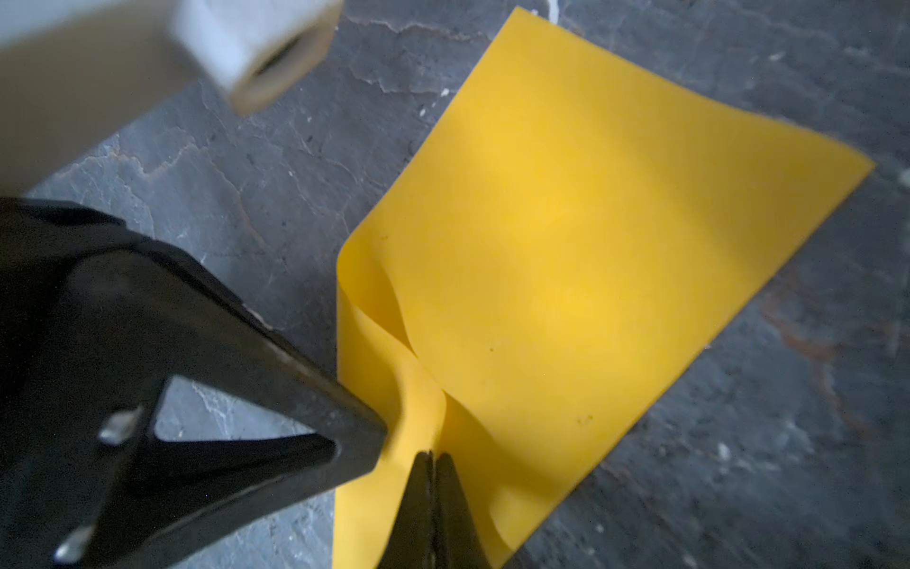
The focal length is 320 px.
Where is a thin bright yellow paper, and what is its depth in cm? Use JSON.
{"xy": [595, 208], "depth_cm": 8.8}
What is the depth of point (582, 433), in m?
0.084
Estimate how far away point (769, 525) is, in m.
0.070
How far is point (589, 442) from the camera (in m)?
0.083
